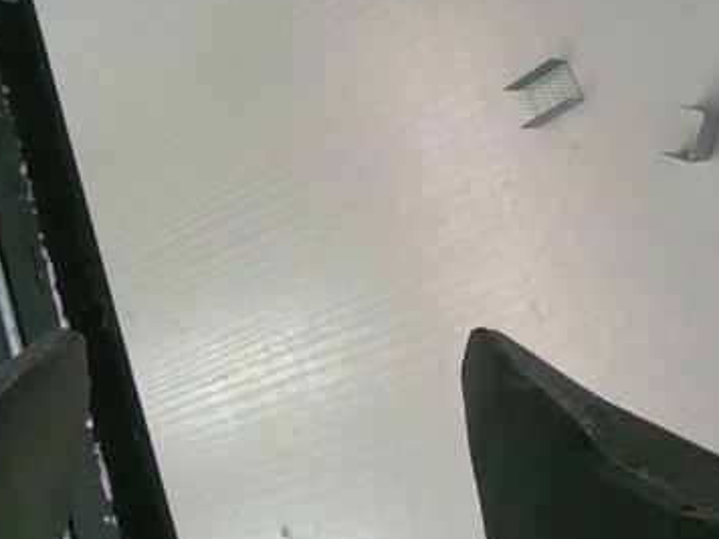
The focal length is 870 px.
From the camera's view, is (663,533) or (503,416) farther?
(503,416)

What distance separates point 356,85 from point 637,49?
93 millimetres

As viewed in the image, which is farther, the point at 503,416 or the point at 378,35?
the point at 378,35

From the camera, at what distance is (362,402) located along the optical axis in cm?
30.1

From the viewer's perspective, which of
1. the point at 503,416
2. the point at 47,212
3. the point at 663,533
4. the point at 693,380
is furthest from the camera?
the point at 47,212

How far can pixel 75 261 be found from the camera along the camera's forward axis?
0.420 m

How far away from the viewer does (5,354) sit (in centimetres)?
44.7

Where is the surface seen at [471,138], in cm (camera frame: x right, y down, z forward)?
(3.3, -3.9, 26.3)

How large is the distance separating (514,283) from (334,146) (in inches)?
3.15

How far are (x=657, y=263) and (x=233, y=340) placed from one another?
0.554 ft

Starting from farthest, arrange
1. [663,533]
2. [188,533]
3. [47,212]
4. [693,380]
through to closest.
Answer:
[47,212], [188,533], [693,380], [663,533]

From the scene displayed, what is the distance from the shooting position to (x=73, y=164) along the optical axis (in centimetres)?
40.7

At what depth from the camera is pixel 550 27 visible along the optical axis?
0.799ft

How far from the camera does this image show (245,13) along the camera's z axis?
31.6 cm

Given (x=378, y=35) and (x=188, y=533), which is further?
(x=188, y=533)

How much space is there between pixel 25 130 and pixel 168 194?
0.116 meters

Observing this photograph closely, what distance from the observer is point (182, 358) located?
36.1cm

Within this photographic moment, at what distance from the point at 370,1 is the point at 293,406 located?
0.147 m

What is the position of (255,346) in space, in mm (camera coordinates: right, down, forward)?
(-41, 29, 333)

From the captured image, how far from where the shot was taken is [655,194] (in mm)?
231

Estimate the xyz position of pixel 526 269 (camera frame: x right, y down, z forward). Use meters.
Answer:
(0.048, 0.000, 0.257)

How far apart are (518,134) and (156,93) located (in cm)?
16.8

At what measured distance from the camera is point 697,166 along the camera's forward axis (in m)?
0.224
